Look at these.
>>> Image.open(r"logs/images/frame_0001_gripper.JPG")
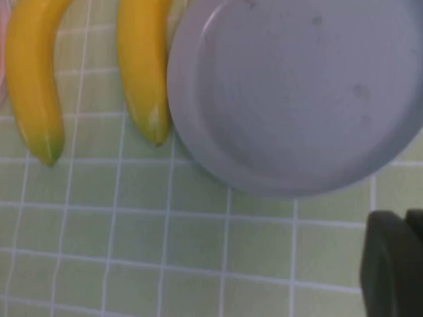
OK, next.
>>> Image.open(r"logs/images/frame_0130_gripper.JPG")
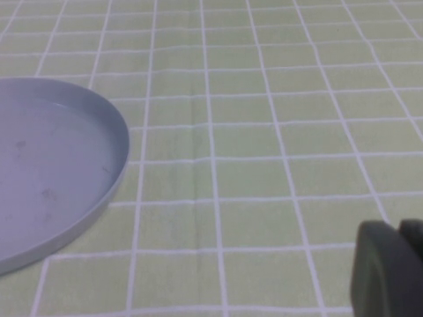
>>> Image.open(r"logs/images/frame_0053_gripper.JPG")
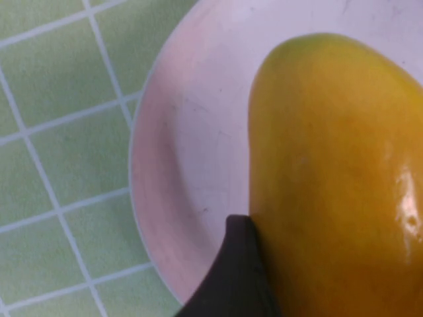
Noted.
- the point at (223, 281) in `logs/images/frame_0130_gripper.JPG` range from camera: 12 inches
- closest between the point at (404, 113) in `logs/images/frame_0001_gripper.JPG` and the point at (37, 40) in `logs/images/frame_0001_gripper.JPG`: the point at (404, 113) in `logs/images/frame_0001_gripper.JPG`
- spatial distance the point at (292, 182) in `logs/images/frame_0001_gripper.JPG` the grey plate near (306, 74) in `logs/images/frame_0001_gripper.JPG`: 3 inches
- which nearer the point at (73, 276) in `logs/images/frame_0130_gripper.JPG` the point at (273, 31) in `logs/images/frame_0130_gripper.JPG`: the point at (73, 276) in `logs/images/frame_0130_gripper.JPG`
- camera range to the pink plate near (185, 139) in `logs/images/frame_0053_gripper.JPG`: 7 inches
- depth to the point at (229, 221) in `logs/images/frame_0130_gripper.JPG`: 13 inches
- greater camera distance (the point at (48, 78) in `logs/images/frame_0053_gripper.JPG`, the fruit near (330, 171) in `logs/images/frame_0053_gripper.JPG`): the point at (48, 78) in `logs/images/frame_0053_gripper.JPG`
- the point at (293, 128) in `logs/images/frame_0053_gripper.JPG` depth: 4 inches
